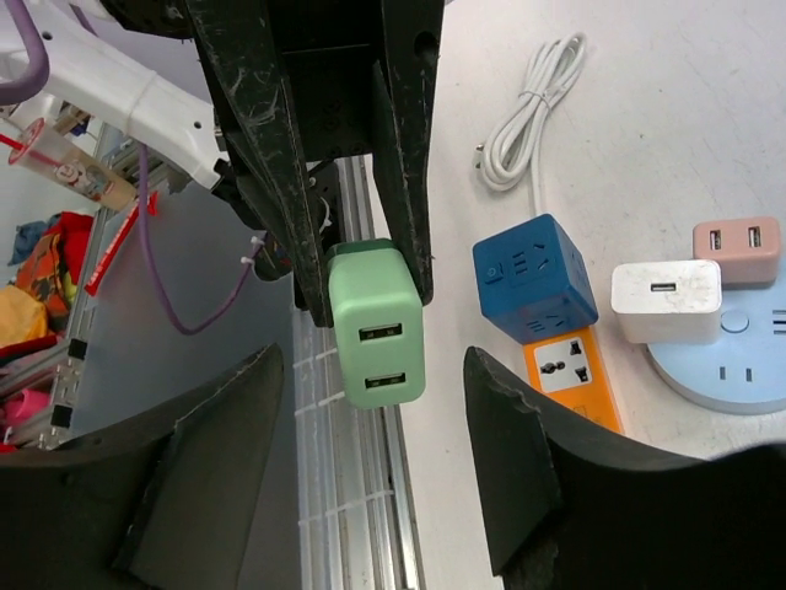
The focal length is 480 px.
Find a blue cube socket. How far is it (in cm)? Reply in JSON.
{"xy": [531, 271], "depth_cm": 30.2}
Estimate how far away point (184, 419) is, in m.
0.086
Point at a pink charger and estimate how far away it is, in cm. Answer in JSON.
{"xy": [743, 245], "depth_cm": 26.1}
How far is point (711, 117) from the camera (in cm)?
37.9
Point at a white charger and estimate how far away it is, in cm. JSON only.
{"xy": [665, 301], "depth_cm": 26.3}
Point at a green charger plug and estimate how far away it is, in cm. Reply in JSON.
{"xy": [375, 300], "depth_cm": 13.6}
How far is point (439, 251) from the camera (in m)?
0.469
